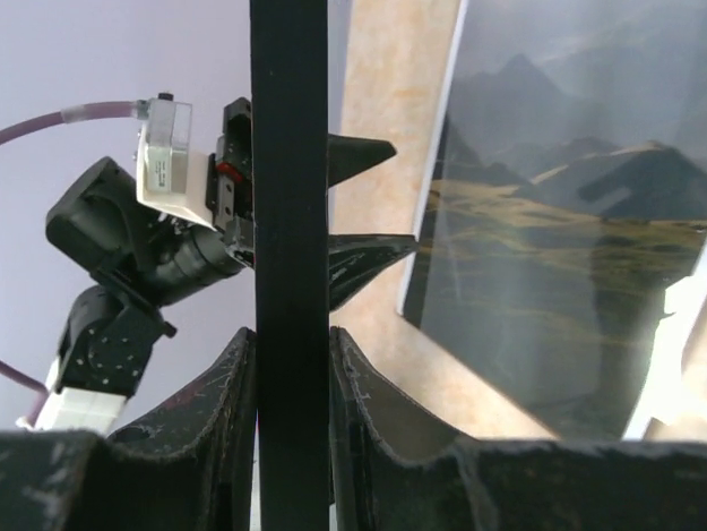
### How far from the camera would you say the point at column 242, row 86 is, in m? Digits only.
0.688

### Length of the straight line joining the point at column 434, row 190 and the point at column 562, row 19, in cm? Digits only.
20.0

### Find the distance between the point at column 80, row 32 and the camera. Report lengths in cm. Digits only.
57.1

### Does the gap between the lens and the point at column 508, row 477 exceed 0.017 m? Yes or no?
Yes

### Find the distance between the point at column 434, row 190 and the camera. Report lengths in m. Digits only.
0.551

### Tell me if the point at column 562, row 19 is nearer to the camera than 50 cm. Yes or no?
Yes

